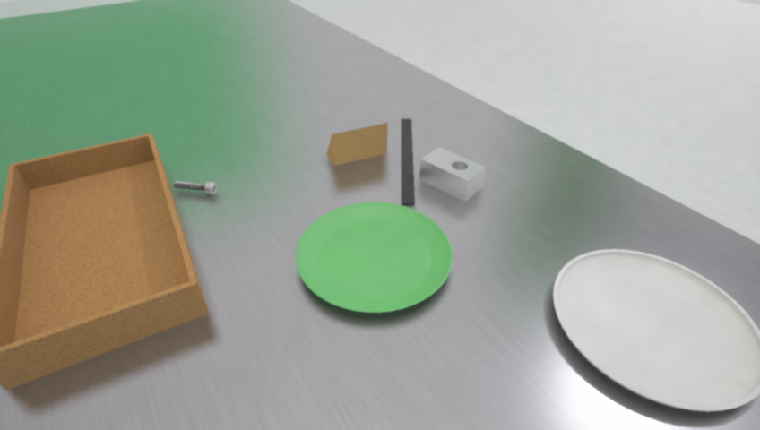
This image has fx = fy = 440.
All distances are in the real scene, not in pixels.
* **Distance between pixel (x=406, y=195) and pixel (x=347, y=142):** 4.3 inches
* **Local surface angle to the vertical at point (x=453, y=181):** 0°
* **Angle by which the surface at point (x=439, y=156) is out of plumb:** 90°
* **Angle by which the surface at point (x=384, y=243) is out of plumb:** 90°
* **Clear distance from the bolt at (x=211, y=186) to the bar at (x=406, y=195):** 8.7 inches
